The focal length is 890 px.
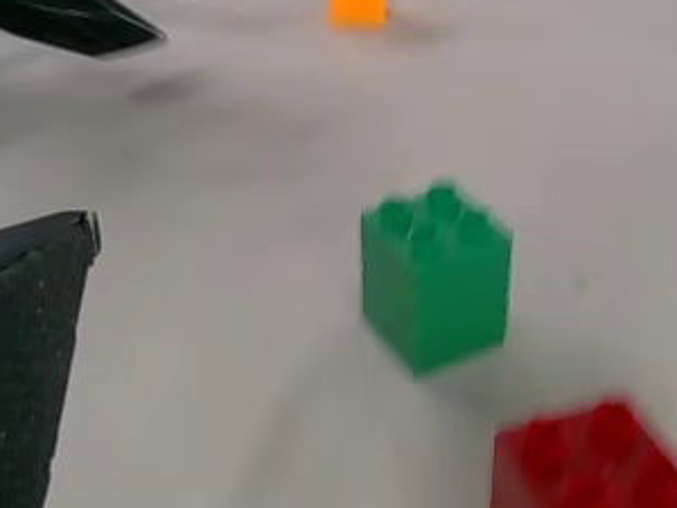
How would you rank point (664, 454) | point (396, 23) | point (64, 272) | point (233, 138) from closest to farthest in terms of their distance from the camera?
point (64, 272)
point (664, 454)
point (233, 138)
point (396, 23)

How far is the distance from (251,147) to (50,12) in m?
0.109

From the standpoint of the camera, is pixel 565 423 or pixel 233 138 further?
pixel 233 138

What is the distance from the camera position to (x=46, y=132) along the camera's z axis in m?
0.379

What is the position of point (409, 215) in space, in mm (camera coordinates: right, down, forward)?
(20, -11, 247)

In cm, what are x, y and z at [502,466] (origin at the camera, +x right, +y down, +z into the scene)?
(3.3, 4.2, 18.3)

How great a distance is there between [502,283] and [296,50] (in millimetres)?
236

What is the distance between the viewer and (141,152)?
1.181 feet

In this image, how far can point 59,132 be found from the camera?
1.242 ft

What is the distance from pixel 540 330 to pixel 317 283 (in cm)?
7.1

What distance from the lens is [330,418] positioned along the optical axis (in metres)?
0.240

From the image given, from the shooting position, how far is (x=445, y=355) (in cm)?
25.1

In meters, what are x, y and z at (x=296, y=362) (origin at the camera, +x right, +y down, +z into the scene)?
(-0.012, 0.030, 0.258)

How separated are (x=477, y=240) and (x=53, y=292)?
162 mm

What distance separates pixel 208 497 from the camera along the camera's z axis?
21.9 cm

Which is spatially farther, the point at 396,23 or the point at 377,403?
the point at 396,23

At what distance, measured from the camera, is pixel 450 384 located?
9.77 inches

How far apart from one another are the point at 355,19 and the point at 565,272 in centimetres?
23.5

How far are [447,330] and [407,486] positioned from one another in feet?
0.151

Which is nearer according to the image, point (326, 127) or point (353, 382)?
point (353, 382)

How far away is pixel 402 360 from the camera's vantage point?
254mm

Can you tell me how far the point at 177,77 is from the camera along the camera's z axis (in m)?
0.419

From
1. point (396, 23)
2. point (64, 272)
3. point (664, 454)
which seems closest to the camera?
point (64, 272)
